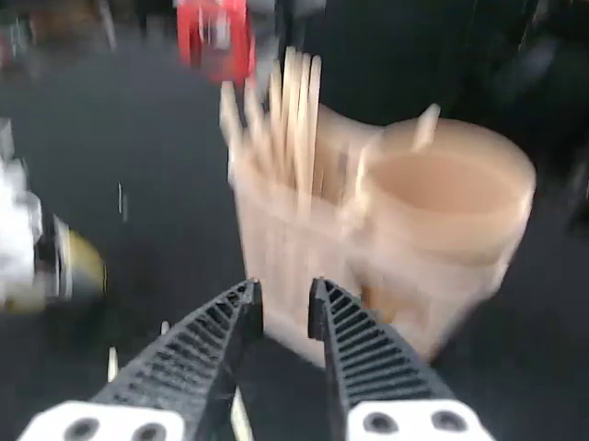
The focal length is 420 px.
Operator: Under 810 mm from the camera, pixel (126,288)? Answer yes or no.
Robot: Yes
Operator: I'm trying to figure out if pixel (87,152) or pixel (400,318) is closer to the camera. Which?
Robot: Pixel (400,318)
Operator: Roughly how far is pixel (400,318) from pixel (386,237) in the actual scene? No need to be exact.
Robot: 60 mm
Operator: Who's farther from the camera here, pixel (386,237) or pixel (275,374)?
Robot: Pixel (275,374)
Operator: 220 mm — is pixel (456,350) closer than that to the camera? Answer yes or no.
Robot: No
